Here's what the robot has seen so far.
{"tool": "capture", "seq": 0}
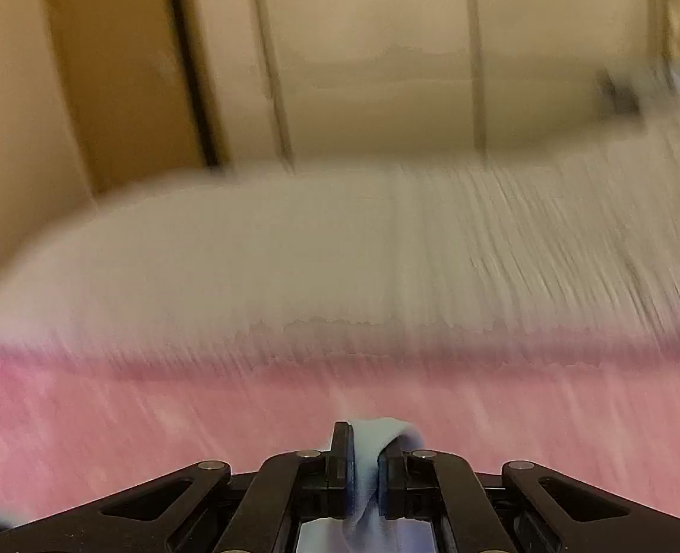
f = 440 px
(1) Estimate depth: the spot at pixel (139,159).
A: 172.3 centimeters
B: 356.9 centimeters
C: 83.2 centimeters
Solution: A
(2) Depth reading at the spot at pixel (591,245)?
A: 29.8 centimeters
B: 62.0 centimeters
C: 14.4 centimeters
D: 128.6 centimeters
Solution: B
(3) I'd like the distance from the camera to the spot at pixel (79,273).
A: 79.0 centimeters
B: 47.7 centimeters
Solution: A
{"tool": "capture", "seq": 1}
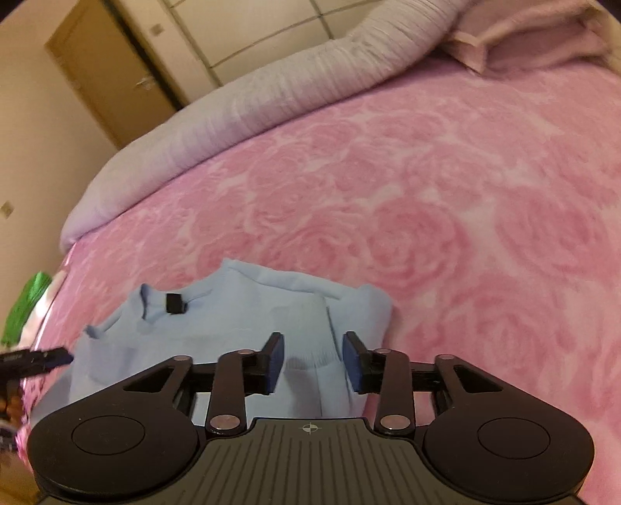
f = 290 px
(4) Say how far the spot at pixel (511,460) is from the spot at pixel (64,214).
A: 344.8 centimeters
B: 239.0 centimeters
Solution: B
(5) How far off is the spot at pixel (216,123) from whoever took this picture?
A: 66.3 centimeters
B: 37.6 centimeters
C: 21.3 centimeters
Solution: A
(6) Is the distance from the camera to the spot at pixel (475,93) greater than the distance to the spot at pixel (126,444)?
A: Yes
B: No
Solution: A
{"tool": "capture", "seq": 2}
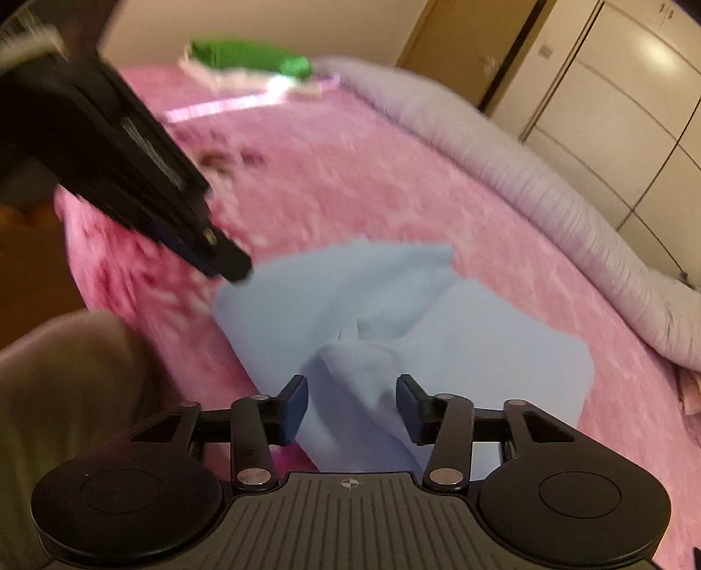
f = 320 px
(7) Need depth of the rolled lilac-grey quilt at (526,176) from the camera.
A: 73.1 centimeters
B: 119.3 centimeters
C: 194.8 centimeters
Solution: A
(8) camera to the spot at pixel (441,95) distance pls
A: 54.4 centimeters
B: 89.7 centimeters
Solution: B
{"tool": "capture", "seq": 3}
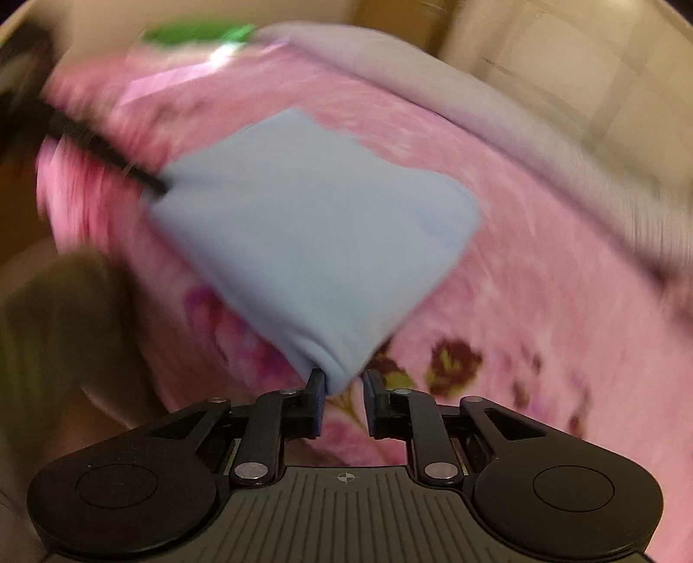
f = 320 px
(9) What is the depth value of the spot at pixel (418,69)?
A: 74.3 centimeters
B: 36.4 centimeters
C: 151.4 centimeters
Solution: A
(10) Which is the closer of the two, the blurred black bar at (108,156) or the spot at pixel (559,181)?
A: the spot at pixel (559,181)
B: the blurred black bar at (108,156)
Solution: B
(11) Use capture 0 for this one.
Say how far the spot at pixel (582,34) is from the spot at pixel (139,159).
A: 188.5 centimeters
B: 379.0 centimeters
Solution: A
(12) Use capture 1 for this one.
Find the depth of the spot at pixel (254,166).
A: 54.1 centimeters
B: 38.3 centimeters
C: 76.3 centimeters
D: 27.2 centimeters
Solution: A
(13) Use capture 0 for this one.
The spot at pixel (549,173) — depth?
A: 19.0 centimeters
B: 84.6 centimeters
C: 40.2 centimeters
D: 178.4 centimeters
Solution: B
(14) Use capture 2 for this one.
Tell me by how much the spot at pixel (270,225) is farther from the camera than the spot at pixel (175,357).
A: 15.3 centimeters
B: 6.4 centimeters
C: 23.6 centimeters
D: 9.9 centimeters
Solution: D
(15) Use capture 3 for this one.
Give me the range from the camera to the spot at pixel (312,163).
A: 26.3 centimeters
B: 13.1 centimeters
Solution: A
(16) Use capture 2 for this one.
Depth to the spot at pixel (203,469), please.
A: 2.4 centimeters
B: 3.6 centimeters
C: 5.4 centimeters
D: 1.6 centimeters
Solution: C
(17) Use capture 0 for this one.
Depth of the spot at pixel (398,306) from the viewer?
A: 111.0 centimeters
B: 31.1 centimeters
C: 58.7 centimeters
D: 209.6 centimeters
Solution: C
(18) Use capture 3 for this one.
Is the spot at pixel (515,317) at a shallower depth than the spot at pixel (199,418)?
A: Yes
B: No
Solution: B
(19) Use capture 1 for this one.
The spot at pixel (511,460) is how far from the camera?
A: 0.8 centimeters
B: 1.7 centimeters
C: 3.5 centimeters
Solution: C
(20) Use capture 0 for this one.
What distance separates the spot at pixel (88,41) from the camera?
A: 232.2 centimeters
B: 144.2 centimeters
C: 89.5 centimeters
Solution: B
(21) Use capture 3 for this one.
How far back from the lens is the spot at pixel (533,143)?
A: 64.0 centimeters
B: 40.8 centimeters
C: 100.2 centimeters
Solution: A
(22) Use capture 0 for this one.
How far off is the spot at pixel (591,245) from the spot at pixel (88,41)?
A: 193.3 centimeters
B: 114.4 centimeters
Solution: A
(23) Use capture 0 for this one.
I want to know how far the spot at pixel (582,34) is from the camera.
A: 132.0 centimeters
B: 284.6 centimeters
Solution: A
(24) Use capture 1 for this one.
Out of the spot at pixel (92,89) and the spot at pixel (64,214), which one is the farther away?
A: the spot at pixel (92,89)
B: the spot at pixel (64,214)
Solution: B
